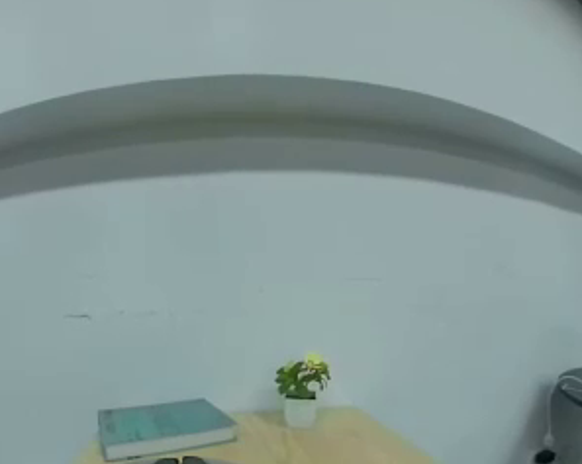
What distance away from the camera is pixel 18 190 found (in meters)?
0.579

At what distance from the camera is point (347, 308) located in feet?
2.445

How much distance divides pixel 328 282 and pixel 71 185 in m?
0.695

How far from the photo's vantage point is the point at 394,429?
0.712 m

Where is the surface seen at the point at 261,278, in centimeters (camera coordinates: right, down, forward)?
(-6.6, 10.9, 70.0)

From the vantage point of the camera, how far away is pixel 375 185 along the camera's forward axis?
2.788 ft

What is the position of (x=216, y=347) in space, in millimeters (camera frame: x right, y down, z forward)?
(-162, 264, 631)

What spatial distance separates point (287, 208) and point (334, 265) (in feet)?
0.590

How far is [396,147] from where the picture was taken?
903 millimetres

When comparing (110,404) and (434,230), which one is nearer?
(110,404)

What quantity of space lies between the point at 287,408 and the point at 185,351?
265 mm

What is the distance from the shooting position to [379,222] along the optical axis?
0.826m

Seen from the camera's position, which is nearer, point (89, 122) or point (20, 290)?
point (20, 290)

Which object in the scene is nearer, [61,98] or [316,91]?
[61,98]

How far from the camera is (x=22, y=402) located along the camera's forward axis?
0.446 m

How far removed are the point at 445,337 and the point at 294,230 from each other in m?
0.523

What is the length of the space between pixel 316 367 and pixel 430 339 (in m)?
0.401

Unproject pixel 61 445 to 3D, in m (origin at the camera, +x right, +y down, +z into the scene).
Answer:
(-0.546, 0.524, 0.451)

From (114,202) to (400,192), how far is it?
753 millimetres

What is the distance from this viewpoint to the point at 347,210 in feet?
2.646

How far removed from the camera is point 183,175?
709 millimetres
